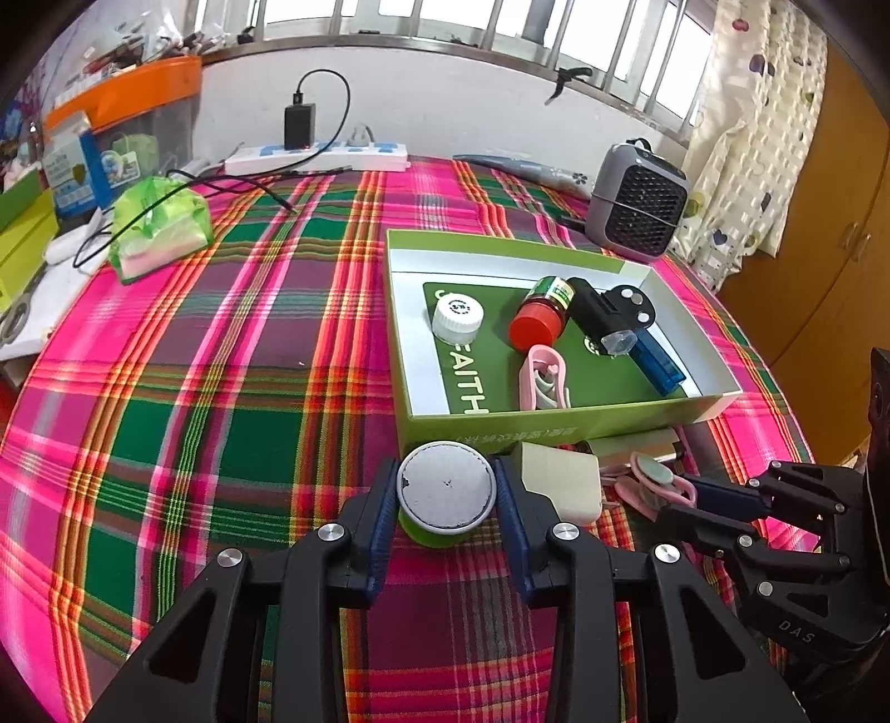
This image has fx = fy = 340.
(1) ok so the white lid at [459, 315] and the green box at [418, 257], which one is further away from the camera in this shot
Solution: The green box is the farther one.
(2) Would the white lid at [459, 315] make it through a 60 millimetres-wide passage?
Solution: yes
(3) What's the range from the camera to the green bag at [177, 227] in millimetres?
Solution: Close to 190 millimetres.
